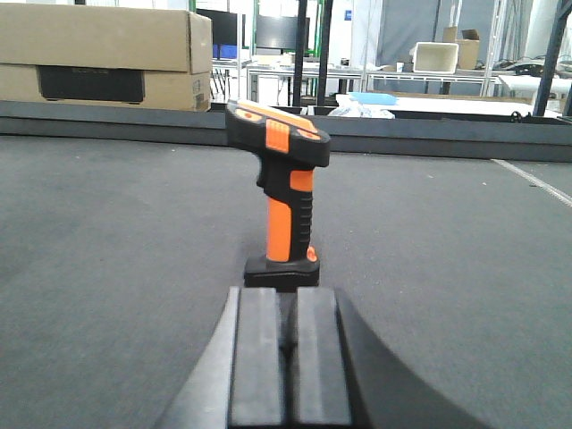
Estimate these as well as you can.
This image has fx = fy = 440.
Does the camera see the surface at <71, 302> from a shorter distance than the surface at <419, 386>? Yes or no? no
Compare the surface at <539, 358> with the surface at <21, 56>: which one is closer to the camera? the surface at <539, 358>
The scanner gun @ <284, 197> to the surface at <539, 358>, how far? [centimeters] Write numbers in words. twenty-five centimetres
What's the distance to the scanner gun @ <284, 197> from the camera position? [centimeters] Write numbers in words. forty-two centimetres
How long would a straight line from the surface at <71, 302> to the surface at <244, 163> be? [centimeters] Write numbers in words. fifty-five centimetres
